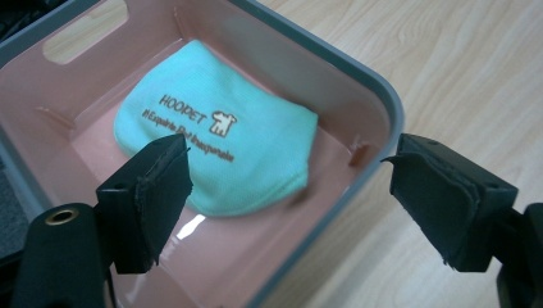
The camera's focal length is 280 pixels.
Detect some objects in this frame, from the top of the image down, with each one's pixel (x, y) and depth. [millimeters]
pink plastic bin: [58, 144]; 255 mm
turquoise folded cloth: [251, 146]; 231 mm

